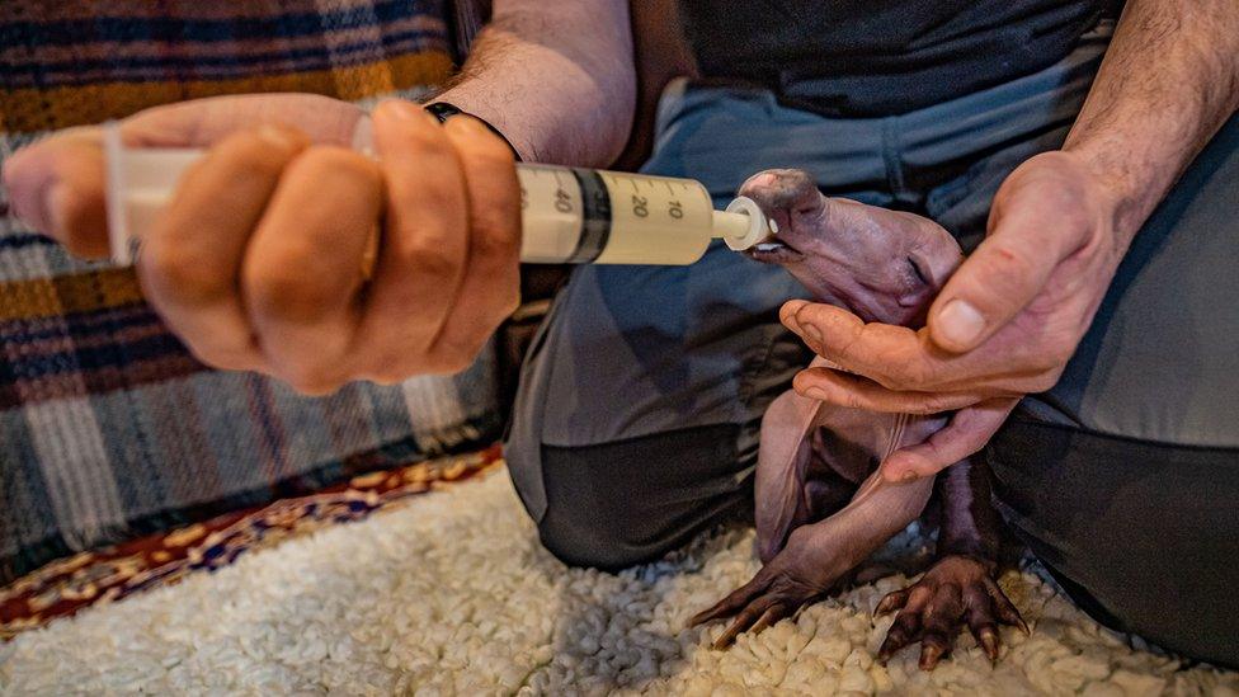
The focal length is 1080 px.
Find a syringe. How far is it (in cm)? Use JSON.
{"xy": [546, 211], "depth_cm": 29.6}
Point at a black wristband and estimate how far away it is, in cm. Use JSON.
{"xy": [453, 111], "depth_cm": 39.4}
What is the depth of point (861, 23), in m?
0.421
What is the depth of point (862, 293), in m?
0.382
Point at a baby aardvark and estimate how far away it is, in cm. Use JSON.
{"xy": [853, 443], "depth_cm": 41.4}
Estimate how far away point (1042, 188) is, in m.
0.316
